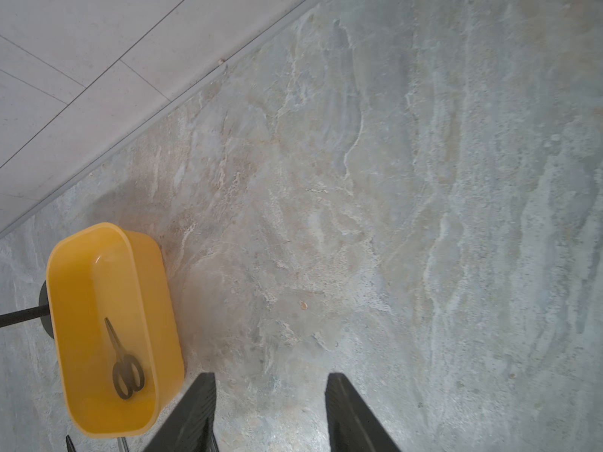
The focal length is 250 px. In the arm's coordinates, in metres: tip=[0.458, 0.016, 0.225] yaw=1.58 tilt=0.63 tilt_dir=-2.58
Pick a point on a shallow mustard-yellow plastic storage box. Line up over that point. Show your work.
Shallow mustard-yellow plastic storage box: at (106, 272)
Where the gripper would land: (336, 297)
Error right in the picture ~ -0.361 m
Error up in the picture ~ 0.018 m
Picture right, in the arm's axes = (cos(yaw), sin(yaw)) = (cos(1.58), sin(1.58)) = (-0.009, 1.000)
Picture up, in the arm's axes = (-sin(yaw), cos(yaw)) = (-1.000, -0.009)
Move = error right * picture right + error up * picture up = -0.361 * (-0.009, 1.000) + 0.018 * (-1.000, -0.009) = (-0.015, -0.361) m
New position = tip + move = (0.458, 0.016) + (-0.015, -0.361) = (0.443, -0.345) m
Length of the move = sqrt((-0.015)**2 + (-0.361)**2) = 0.361 m
Already lined up (within 0.02 m)? 0.361 >= 0.02, so no
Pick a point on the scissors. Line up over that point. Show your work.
Scissors: at (123, 372)
Where the gripper would land: (336, 297)
Error right in the picture ~ -0.317 m
Error up in the picture ~ -0.123 m
Picture right, in the arm's axes = (cos(yaw), sin(yaw)) = (cos(1.58), sin(1.58)) = (-0.009, 1.000)
Picture up, in the arm's axes = (-sin(yaw), cos(yaw)) = (-1.000, -0.009)
Move = error right * picture right + error up * picture up = -0.317 * (-0.009, 1.000) + (-0.123) * (-1.000, -0.009) = (0.126, -0.316) m
New position = tip + move = (0.458, 0.016) + (0.126, -0.316) = (0.584, -0.300) m
Length of the move = sqrt(0.126**2 + (-0.316)**2) = 0.340 m
Already lined up (within 0.02 m)? 0.340 >= 0.02, so no
